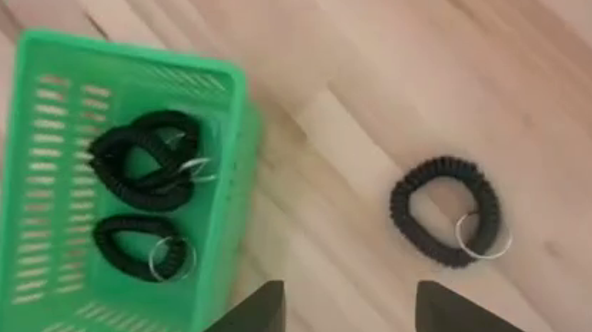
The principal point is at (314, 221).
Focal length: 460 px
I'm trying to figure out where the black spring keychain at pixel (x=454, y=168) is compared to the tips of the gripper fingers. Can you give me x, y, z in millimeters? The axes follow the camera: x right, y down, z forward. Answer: [56, -43, 102]
